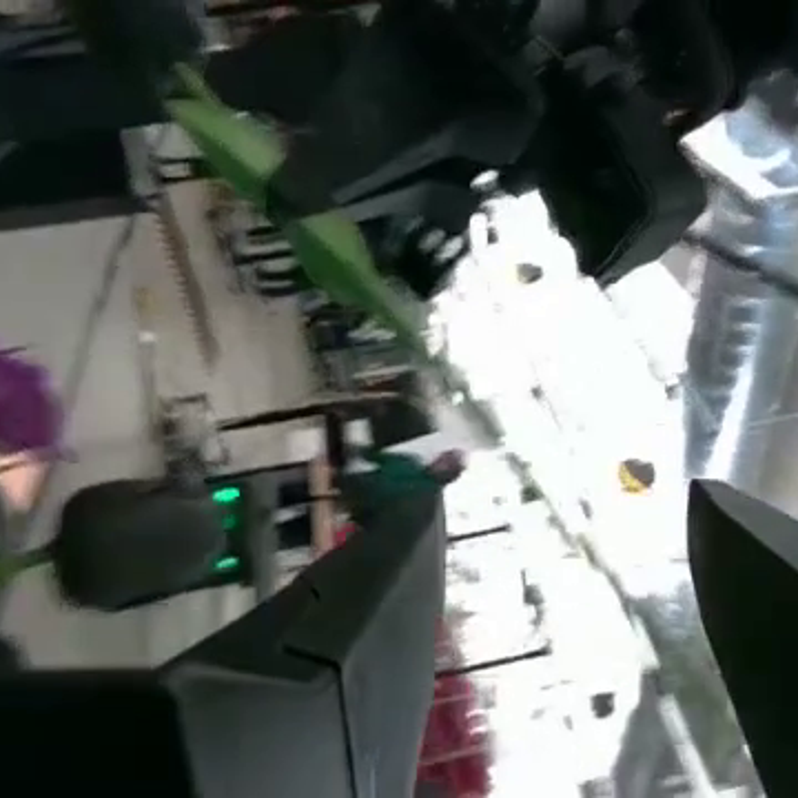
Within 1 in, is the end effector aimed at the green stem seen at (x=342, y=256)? Nope.
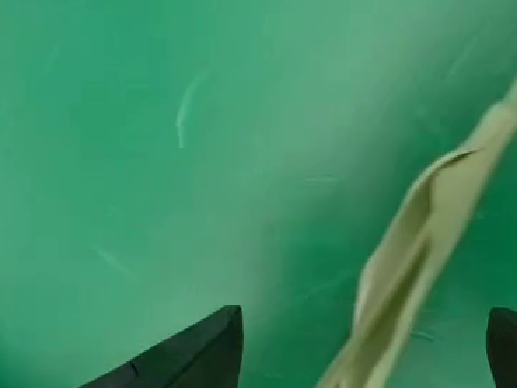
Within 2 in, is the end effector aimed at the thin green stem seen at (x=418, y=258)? Yep.
